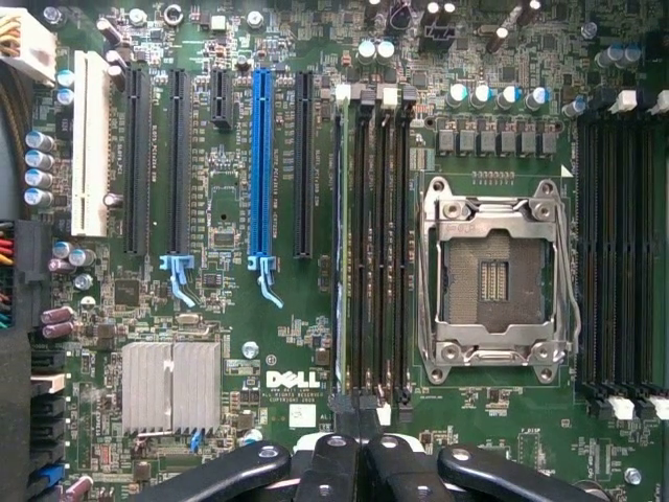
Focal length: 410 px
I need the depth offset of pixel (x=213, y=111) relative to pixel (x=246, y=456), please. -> 0.114 m
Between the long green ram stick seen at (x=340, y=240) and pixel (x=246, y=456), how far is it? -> 0.131 m
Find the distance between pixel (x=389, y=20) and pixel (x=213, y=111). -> 0.098 m
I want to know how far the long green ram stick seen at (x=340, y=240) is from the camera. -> 0.206 m
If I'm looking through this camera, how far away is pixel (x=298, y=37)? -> 0.210 m
